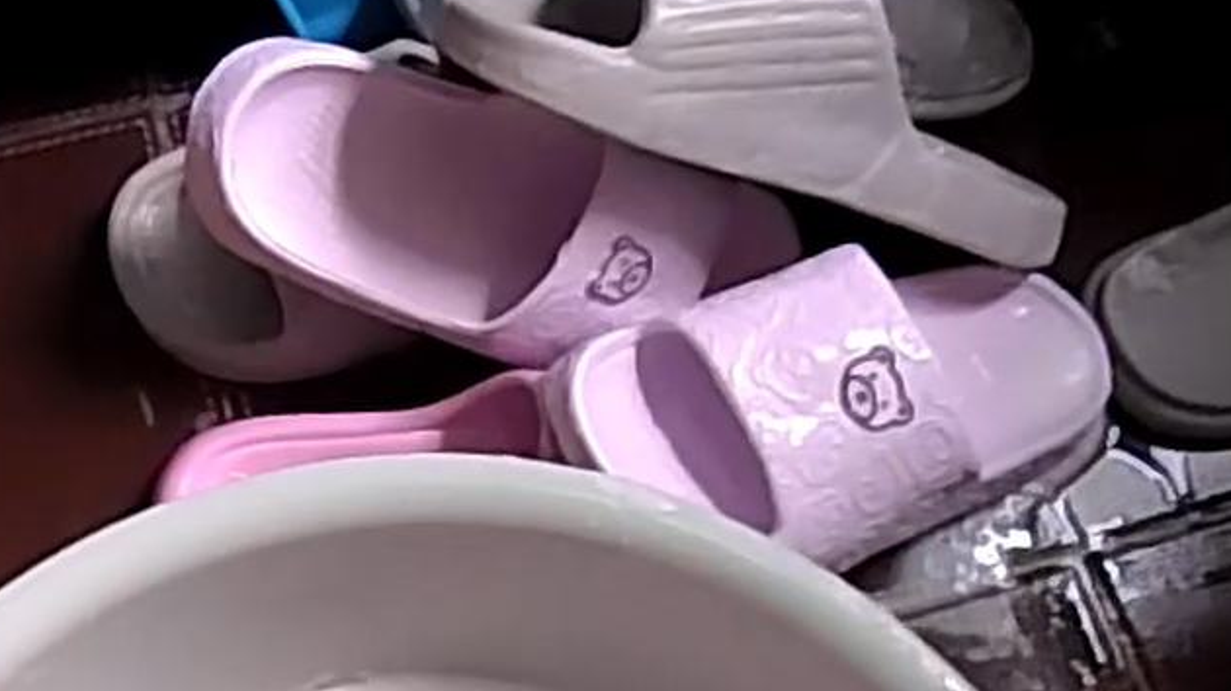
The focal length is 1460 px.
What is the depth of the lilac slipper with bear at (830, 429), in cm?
51.6
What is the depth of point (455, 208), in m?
0.483
